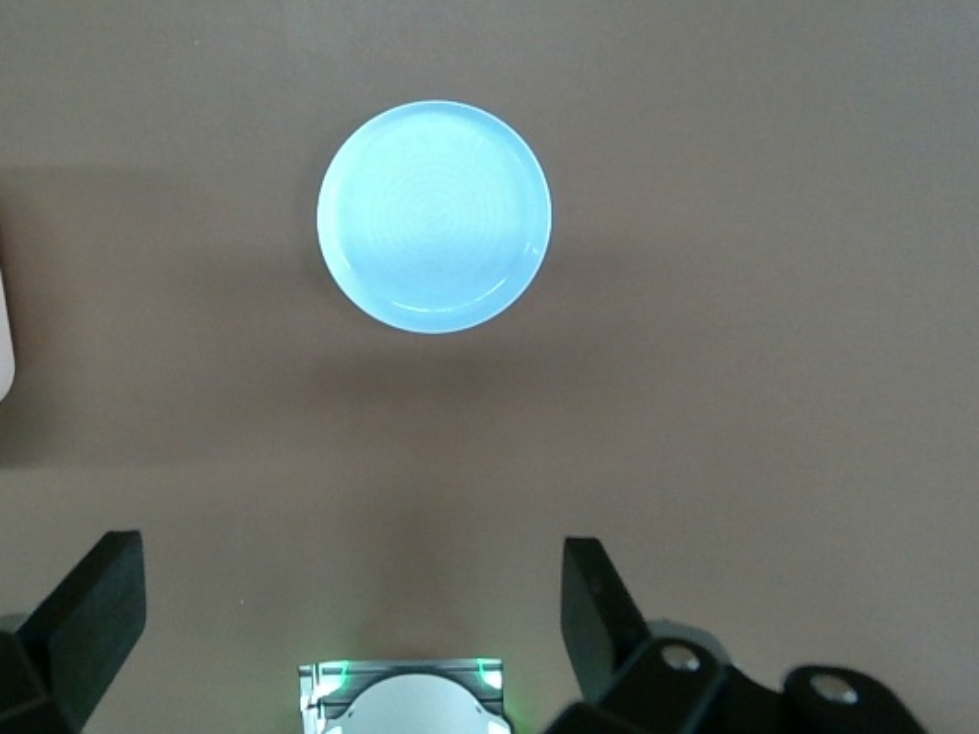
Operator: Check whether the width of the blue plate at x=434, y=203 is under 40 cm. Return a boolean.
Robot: True
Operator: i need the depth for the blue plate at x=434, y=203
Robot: The depth is 22.6 in.
